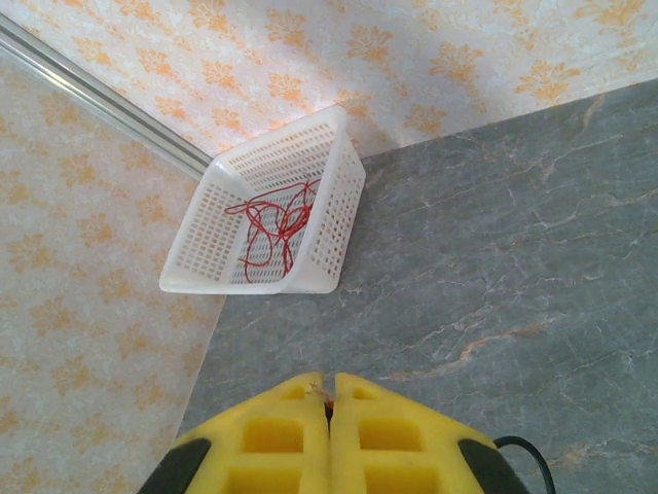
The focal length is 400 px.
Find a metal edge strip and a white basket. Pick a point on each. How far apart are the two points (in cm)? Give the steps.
Metal edge strip: pixel (28, 48), depth ≈ 55.9 cm
White basket: pixel (312, 148), depth ≈ 60.6 cm
Offset in the image plane ≈ 41.7 cm
Depth offset = 60.6 - 55.9 = 4.7 cm
Total distance = √(offset in the image plane² + depth offset²) = √(41.7² + 4.7²) = 42.0 cm
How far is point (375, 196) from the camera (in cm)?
56.1
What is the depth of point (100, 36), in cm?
53.0
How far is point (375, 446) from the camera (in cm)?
7.2
